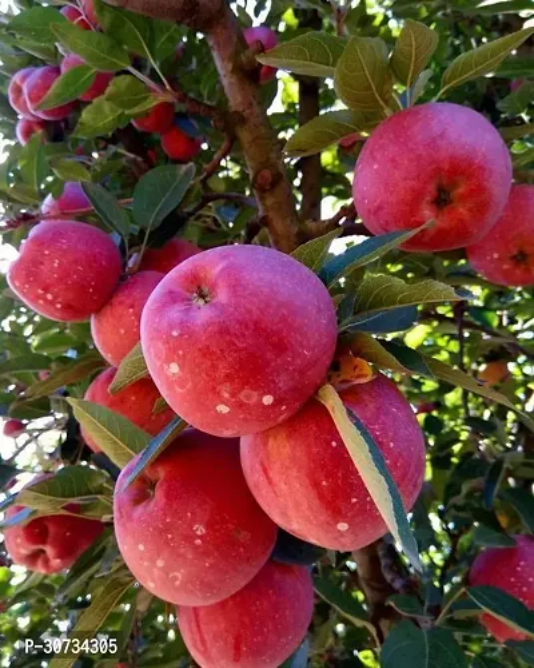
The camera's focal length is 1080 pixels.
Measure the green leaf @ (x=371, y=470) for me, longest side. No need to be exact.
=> 8 cm
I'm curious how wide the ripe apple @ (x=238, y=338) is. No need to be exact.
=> 8 cm
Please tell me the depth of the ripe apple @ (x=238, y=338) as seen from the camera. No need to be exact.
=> 43 cm
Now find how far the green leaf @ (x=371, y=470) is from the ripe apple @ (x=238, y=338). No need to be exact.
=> 7 cm
